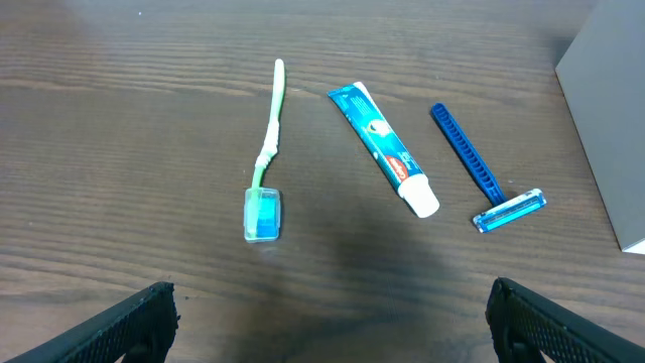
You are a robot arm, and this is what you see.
Q: Would moving the gripper 6 inches in its pointing direction leave it still before the blue razor at x=511, y=210? (yes/no)
A: No.
Q: does the toothpaste tube at x=406, y=176 fall within 3.9 inches of gripper tips
(yes/no)
A: No.
Q: Side offset from my fingertips to the blue razor at x=511, y=210?
A: Right 4.9 inches.
